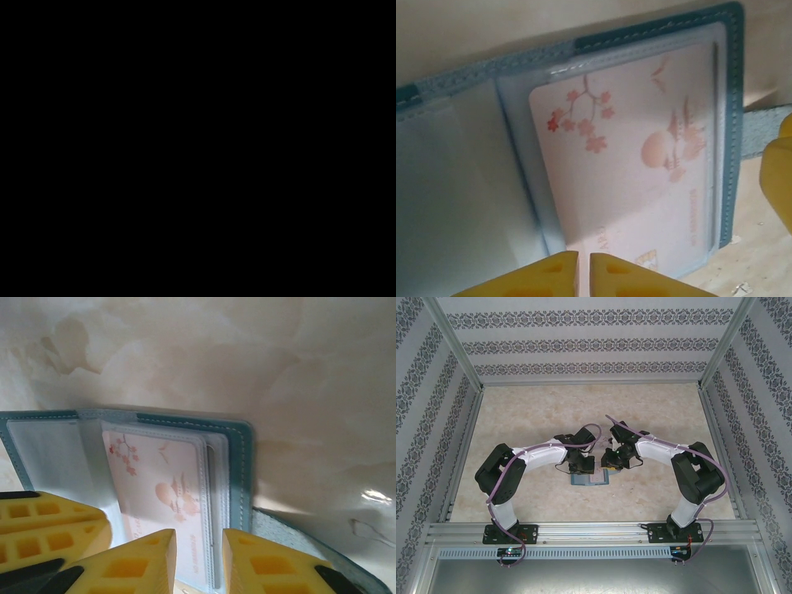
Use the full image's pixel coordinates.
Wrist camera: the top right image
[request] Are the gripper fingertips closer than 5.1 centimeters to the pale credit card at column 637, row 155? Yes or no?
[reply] Yes
